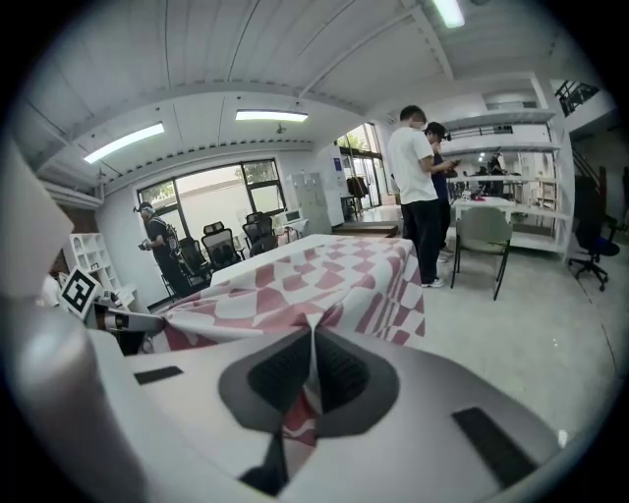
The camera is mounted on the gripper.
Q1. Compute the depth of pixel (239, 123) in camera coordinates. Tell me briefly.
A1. Measured from the camera, pixel (239, 123) is 2.04m away.

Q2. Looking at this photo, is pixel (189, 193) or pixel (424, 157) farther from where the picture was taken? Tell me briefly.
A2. Looking at pixel (189, 193) and pixel (424, 157), the one further back is pixel (189, 193).

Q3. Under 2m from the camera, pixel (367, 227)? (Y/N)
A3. N

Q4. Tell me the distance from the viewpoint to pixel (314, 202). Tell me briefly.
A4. The distance from the camera to pixel (314, 202) is 3.80m.

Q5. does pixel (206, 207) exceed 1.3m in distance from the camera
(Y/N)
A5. Y

